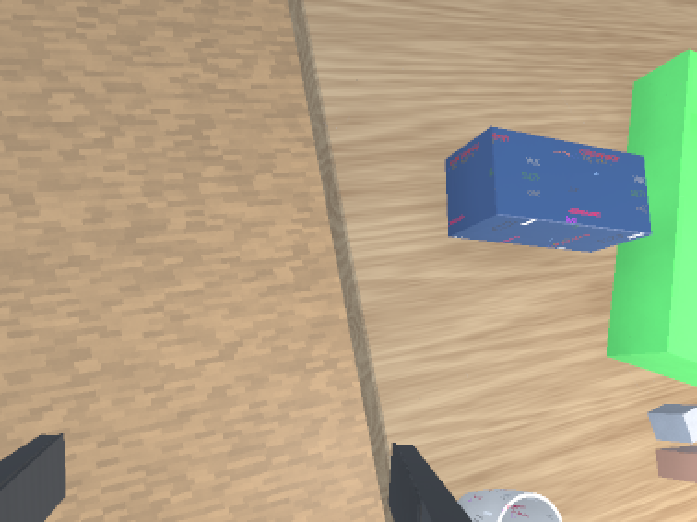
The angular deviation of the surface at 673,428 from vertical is 0 deg.
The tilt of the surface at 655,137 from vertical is 0 deg.
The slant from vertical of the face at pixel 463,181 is 0 deg.
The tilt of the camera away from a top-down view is 27 deg.
